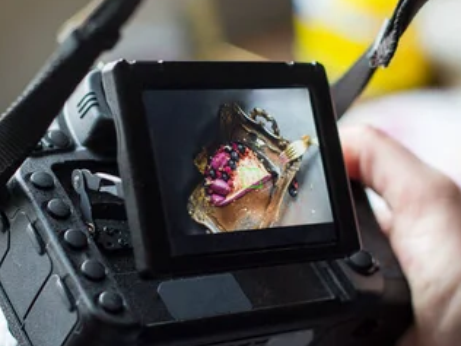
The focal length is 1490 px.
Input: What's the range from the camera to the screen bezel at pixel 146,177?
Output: 0.472 metres
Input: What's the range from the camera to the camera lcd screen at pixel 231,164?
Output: 0.504 metres
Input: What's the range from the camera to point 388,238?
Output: 0.606 metres
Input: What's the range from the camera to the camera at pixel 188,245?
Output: 0.476 metres
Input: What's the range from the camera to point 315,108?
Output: 0.514 metres
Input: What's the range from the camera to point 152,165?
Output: 0.474 metres
